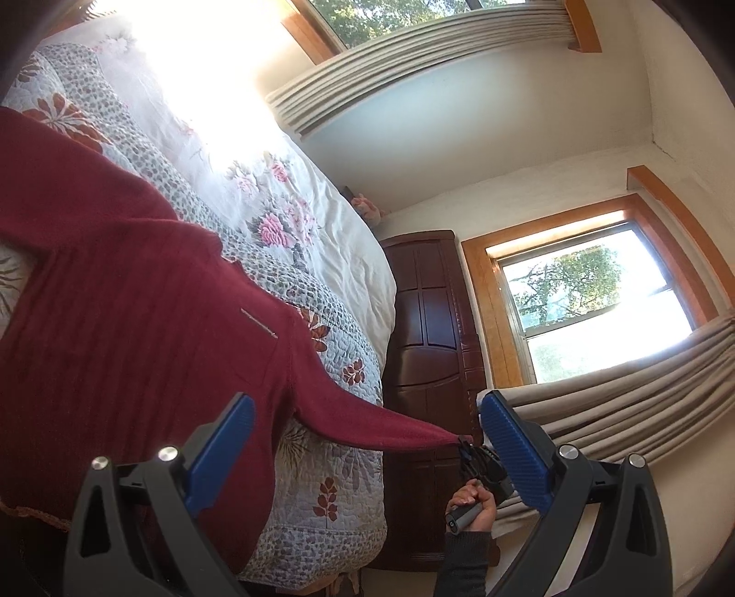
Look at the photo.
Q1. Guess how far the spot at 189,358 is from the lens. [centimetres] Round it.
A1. about 29 centimetres

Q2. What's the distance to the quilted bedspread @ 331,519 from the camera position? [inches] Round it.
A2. about 19 inches

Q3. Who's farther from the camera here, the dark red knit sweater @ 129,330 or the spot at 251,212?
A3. the spot at 251,212

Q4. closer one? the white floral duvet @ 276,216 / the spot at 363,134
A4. the white floral duvet @ 276,216

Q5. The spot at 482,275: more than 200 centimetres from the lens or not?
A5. no

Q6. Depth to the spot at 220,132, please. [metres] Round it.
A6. about 0.74 metres

